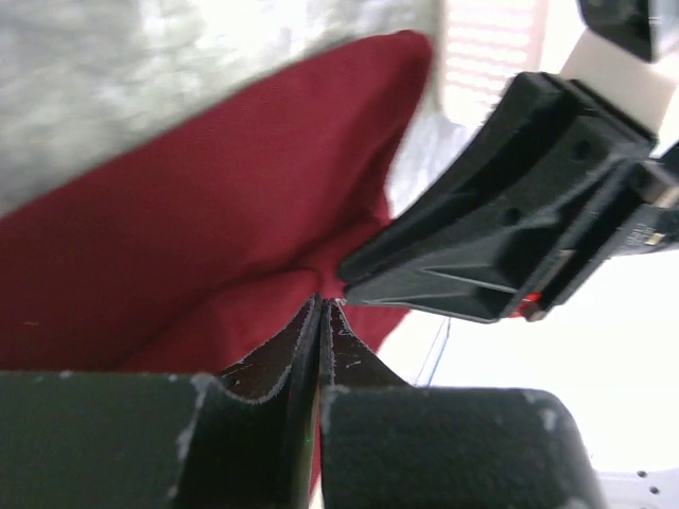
I want to know how far the surface at 289,305 is from the camera. Measure in centimetres.
Answer: about 17.4 centimetres
What depth would a depth sensor at the camera report for the surface at 380,71? Measure in centimetres.
Answer: about 20.0 centimetres
The surface at 325,228 vs the surface at 140,130: is the first one nearer the camera? Write 1 for yes and 0 for no.
Answer: 0
